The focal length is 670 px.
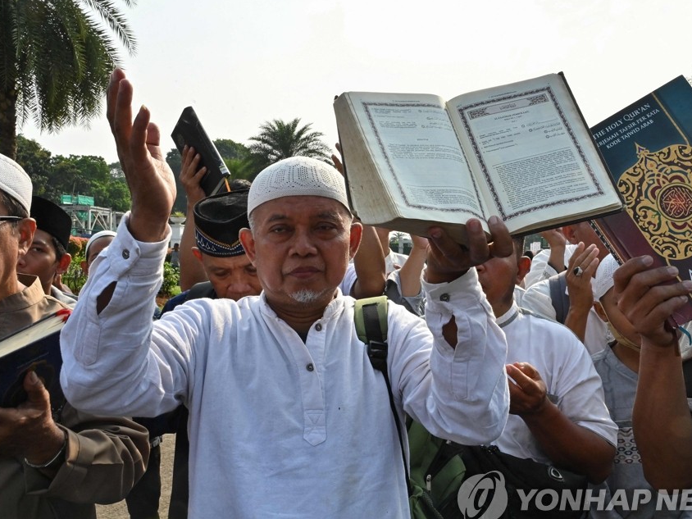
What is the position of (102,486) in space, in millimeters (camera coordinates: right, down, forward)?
(-912, 849, 2483)

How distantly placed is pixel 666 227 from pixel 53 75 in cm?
1360

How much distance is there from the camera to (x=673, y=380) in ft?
7.29

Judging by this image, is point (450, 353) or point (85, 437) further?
point (85, 437)

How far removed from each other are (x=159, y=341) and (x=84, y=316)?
30 centimetres

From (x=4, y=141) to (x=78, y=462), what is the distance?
45.0 feet

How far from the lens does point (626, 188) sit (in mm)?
2115

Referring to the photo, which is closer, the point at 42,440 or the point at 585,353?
the point at 42,440

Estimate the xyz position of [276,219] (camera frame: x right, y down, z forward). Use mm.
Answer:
(-246, -143, 2372)

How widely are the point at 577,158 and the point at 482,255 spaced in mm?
407

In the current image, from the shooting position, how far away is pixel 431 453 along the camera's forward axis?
275 cm

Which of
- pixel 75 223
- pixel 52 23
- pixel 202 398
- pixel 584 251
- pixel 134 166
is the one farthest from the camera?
pixel 75 223

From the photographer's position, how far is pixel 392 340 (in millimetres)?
2393

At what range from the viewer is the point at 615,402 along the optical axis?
336 cm

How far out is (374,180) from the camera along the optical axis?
1.82 metres

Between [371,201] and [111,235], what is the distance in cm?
454

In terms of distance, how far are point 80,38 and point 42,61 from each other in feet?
3.05

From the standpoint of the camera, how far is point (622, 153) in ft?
6.96

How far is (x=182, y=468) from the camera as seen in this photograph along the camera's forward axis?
9.06 feet

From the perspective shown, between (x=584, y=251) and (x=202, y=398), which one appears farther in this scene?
(x=584, y=251)

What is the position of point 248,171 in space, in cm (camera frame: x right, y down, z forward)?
(-613, -548, 4174)

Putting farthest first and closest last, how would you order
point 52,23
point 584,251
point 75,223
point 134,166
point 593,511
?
point 75,223 > point 52,23 > point 584,251 > point 593,511 > point 134,166

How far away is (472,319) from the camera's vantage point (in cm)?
198
